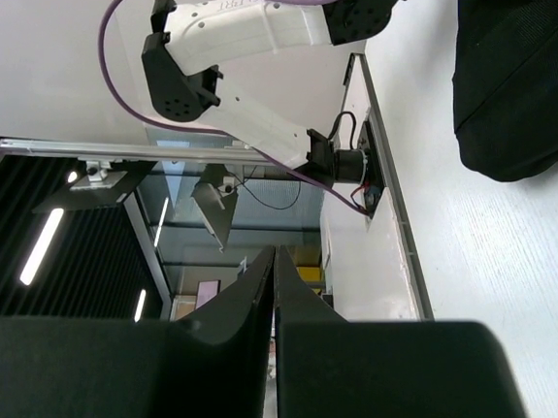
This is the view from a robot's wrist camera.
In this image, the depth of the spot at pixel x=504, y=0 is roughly 22.5 cm.
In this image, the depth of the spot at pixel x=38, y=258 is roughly 310.8 cm.
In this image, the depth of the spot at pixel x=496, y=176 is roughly 25.7 cm.
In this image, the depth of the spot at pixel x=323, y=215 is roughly 127.7 cm.
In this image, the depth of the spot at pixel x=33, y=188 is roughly 316.4 cm.
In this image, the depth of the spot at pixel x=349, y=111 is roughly 88.9 cm.
